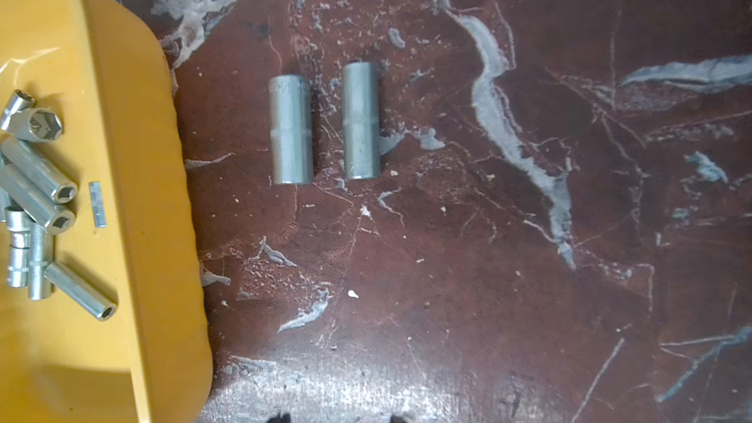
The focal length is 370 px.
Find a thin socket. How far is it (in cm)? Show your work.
Pixel: (62, 277)
Edges: (48, 265), (111, 315)
Size in pixels = √((111 − 48)² + (315 − 265)²) = 80 px
Real size ≈ 4.9 cm
Distance from the camera = focal length × real size / size in pixels = 370 × 4.9 / 80 = 22.7 cm
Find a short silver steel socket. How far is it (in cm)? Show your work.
Pixel: (33, 164)
Edges: (4, 139), (71, 200)
Size in pixels = √((71 − 4)² + (200 − 139)²) = 91 px
Real size ≈ 5.2 cm
Distance from the camera = focal length × real size / size in pixels = 370 × 5.2 / 91 = 21.1 cm
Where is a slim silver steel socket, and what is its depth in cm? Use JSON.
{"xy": [44, 211], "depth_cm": 21.4}
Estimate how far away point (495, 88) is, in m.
0.16
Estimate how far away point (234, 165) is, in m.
0.20
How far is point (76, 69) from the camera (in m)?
0.21
